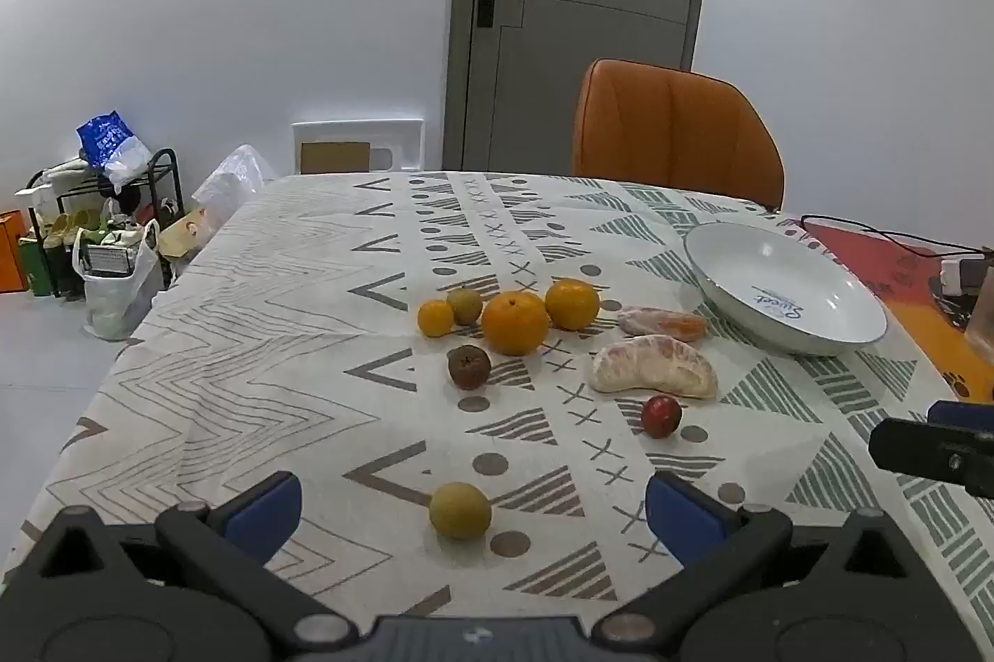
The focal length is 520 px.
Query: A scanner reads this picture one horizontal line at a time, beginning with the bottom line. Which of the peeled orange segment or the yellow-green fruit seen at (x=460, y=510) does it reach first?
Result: The yellow-green fruit.
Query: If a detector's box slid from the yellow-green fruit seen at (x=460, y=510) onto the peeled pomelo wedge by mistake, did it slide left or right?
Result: Right.
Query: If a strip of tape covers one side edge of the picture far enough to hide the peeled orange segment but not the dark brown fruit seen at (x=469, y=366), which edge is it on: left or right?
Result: Right.
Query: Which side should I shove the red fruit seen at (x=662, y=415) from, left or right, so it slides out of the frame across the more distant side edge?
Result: Right.
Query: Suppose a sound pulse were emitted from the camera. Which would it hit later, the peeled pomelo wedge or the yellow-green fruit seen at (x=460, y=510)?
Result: The peeled pomelo wedge.
